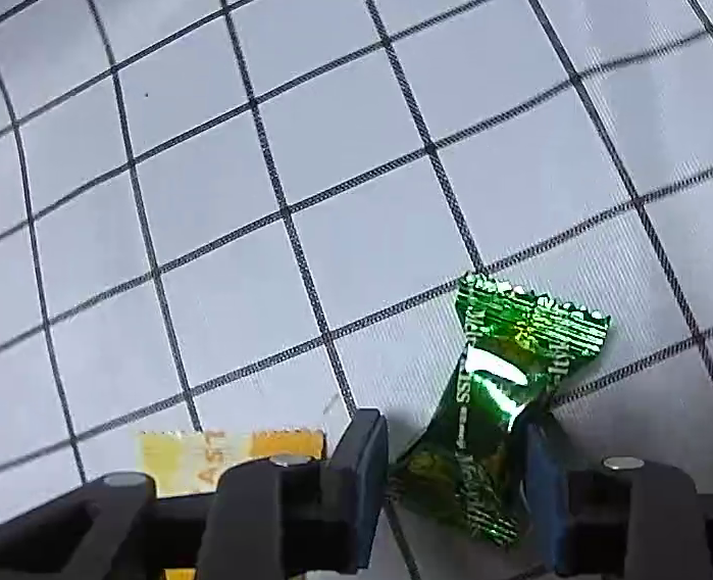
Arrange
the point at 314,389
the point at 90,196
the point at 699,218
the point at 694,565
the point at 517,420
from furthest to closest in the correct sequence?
the point at 90,196
the point at 314,389
the point at 699,218
the point at 517,420
the point at 694,565

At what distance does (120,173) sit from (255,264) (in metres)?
0.06

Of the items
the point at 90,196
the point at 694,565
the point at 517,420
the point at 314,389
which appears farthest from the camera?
the point at 90,196

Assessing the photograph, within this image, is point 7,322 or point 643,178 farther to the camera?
point 7,322

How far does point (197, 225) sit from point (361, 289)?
51mm

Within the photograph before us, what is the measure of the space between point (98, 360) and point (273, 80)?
92 millimetres

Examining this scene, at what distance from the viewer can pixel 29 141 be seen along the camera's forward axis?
23.0 centimetres

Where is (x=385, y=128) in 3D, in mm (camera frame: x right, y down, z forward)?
(7, -42, 194)

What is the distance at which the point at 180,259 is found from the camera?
8.04 inches

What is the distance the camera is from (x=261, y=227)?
0.652 ft

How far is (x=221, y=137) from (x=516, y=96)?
0.268 feet

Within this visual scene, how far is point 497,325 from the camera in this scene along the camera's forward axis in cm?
16.2

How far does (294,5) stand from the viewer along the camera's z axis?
21.1cm

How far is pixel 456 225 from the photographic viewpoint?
0.18 m

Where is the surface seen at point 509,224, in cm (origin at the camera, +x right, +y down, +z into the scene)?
(3.7, -1.6, 17.9)

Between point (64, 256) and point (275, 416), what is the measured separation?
8.4 centimetres

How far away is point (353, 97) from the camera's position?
19.9cm

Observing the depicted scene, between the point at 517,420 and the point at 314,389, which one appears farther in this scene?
the point at 314,389

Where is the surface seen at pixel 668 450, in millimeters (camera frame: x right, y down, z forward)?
(69, 37, 158)

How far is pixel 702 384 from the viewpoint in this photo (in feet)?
0.52

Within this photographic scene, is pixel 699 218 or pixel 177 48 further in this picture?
pixel 177 48

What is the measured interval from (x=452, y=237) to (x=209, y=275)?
0.07 meters

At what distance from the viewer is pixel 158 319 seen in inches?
7.97
